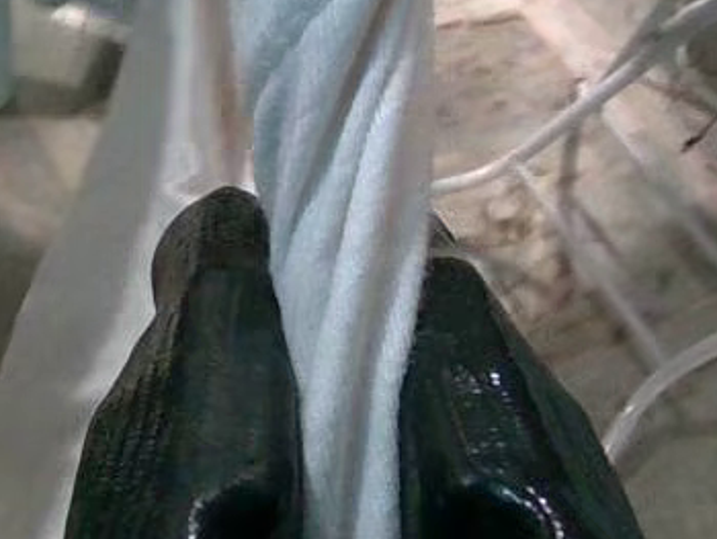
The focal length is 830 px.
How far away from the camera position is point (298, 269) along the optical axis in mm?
66

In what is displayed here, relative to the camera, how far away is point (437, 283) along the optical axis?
7.1cm

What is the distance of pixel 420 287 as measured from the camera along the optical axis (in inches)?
2.70

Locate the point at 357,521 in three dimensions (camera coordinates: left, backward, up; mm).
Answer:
(0, -63, -18)

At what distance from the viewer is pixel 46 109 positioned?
104.7cm

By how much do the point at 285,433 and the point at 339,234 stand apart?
0.02 m

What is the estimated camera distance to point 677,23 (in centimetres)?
99.4

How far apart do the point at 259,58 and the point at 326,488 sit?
35mm

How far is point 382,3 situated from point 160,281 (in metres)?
0.03

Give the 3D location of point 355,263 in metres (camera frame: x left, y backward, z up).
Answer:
(0.000, -0.065, 0.001)

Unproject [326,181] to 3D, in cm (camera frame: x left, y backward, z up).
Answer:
(0.3, -6.6, 0.7)

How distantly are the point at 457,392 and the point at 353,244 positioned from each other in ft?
0.04

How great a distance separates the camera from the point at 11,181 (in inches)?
38.65

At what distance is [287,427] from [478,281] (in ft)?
0.08

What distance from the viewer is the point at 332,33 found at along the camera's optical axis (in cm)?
6.6

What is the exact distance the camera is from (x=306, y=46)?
0.07 metres

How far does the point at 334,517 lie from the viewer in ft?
0.21
